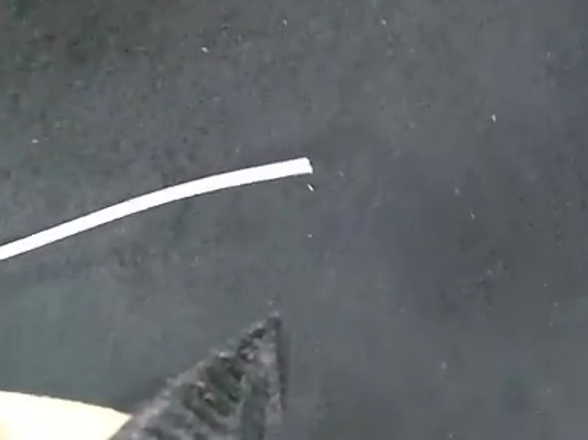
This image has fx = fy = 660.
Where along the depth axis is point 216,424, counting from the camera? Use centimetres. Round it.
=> 10cm
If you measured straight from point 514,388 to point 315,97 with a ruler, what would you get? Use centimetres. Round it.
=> 12cm
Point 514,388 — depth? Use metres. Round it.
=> 0.22m
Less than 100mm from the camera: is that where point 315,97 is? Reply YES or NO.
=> NO
